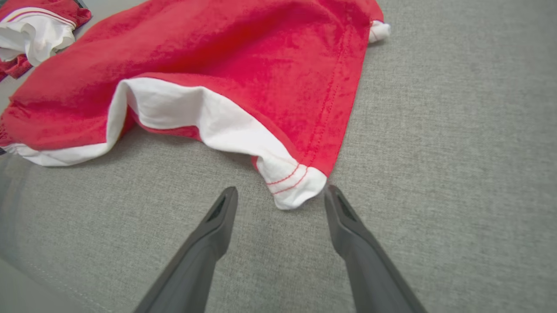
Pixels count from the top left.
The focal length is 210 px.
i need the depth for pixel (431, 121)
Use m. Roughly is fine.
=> Estimated at 0.12 metres.
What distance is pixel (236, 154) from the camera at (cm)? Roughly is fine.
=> Approximately 14 centimetres.
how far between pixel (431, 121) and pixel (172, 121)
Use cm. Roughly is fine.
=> Looks like 15 centimetres.
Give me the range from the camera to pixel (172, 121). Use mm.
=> Its depth is about 130 millimetres.
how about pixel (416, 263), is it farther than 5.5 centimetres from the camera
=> Yes.
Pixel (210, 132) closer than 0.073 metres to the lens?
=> No.
